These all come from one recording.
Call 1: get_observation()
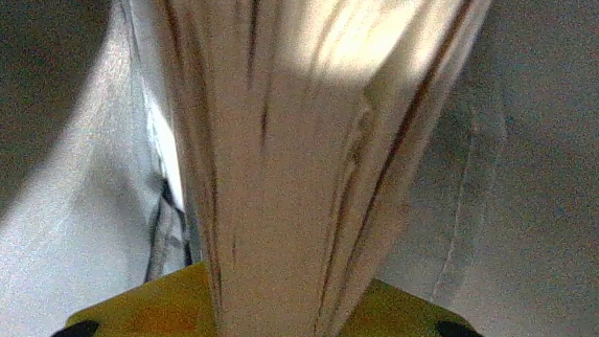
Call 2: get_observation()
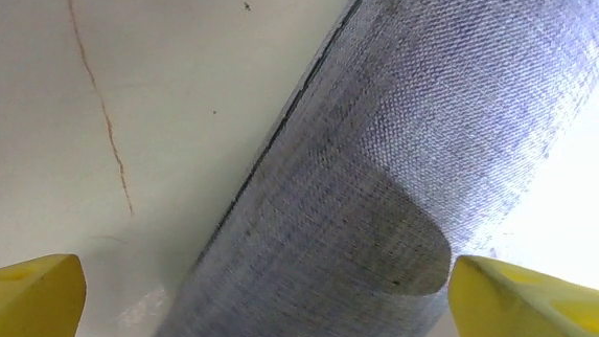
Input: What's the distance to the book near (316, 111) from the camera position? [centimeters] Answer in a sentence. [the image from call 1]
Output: The camera is separated from the book near (316, 111) by 5.4 cm.
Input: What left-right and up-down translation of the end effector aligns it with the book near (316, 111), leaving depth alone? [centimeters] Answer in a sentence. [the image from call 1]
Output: For the TCP to aim directly at the book near (316, 111), the required in-plane correction is 0.6 cm to the right and 5.0 cm up.
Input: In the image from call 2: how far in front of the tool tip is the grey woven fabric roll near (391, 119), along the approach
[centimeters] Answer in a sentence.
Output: Ignoring sideways offset, the grey woven fabric roll near (391, 119) is ahead of the fingertips along the approach axis by 1.7 cm.
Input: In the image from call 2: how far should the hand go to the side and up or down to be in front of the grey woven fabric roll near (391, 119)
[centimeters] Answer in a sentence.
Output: Along its own axes, the gripper should go toward the grey woven fabric roll near (391, 119) by 2.8 cm to the right and 3.2 cm up.
